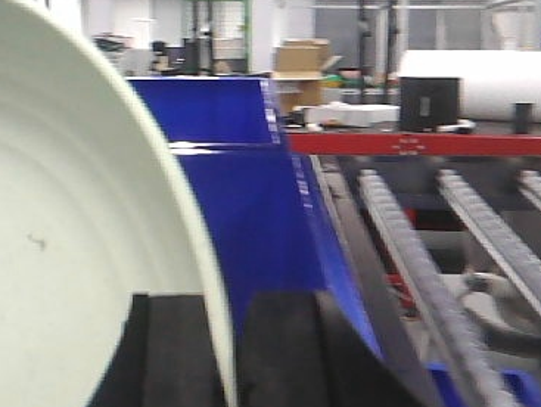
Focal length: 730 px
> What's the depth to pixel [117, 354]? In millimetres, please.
100 millimetres
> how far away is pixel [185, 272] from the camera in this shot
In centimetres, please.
14.6 centimetres
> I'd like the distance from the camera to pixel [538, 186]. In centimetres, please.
125.7 centimetres
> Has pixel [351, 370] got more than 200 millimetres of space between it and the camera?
No
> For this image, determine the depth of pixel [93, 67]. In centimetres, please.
14.1 centimetres
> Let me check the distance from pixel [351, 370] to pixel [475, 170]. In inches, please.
51.3 inches
